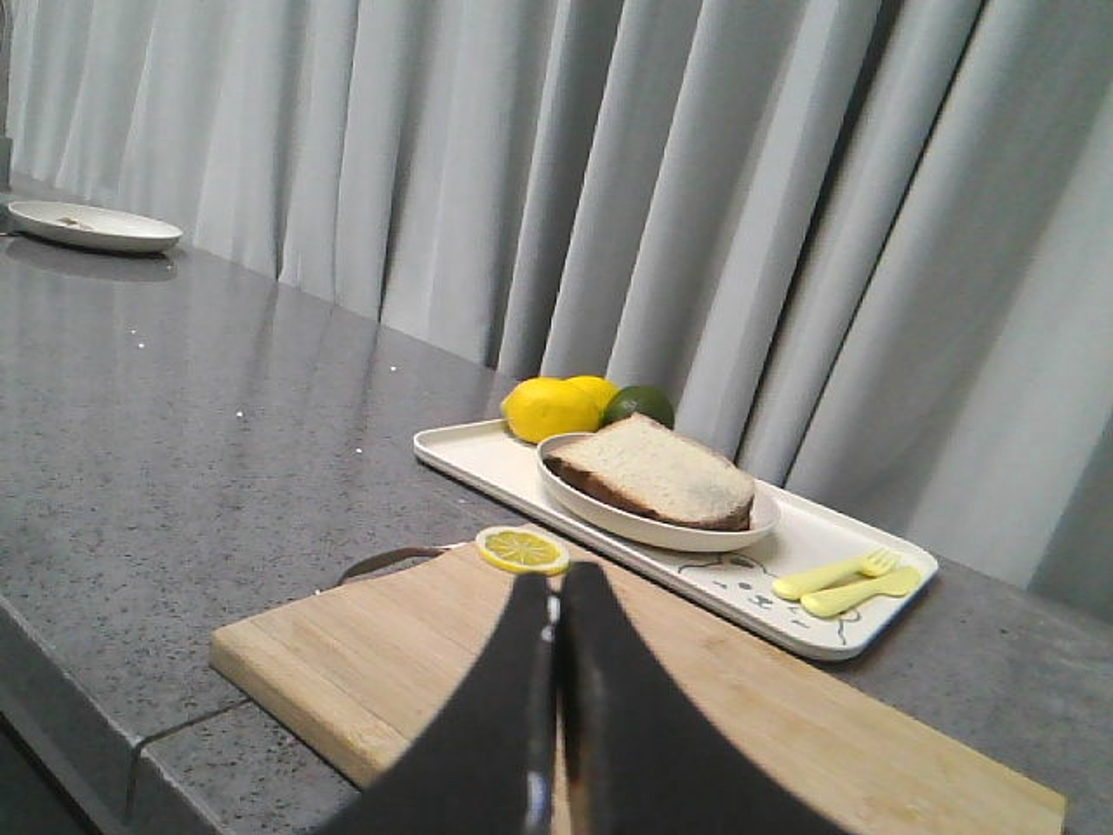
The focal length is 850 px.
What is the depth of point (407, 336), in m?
1.102
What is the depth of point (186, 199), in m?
1.428
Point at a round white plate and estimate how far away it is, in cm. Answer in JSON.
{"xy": [639, 529], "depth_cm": 58.9}
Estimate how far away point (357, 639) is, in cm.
39.6
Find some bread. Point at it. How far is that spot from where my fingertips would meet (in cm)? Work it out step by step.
Where the fingertips would meet: at (573, 632), depth: about 11.7 cm
Bread: at (647, 470), depth: about 63.8 cm
Ahead = object depth - fingertip depth = 63.8 - 11.7 = 52.1 cm
Right of the fingertips: about 6.9 cm
Down from the fingertips: about 2.2 cm
Straight-line distance = sqrt(ahead^2 + right^2 + down^2) = sqrt(52.1^2 + 6.9^2 + 2.2^2) = 52.6 cm
